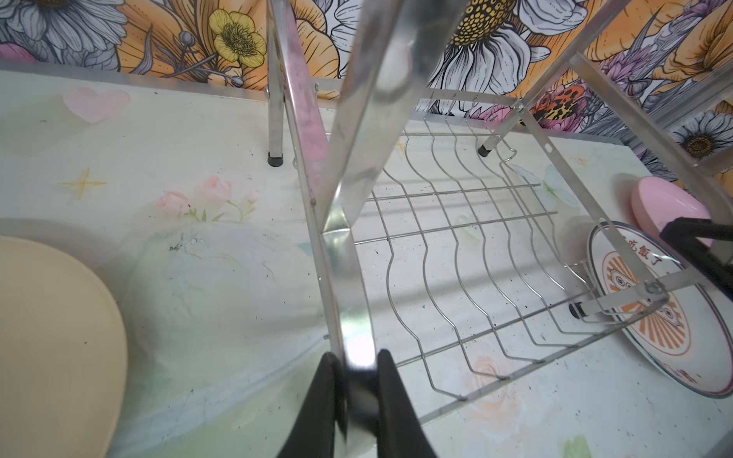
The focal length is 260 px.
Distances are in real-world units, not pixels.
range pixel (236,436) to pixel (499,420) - 20.8 cm.
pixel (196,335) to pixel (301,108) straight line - 17.6 cm.
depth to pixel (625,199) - 46.9 cm.
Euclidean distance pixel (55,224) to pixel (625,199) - 74.5 cm.
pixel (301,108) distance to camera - 10.5 cm.
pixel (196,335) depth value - 18.9 cm.
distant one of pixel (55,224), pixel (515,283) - Pixel (515,283).
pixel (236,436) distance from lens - 17.2 cm.
